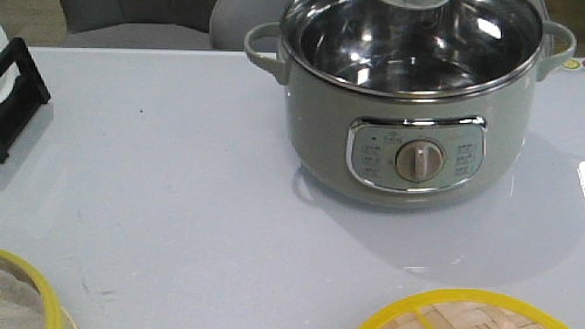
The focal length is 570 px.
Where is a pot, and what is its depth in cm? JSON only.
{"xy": [401, 132], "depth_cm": 47.1}
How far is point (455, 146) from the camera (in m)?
0.48
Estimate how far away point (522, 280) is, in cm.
51.4
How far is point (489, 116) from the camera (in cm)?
48.6
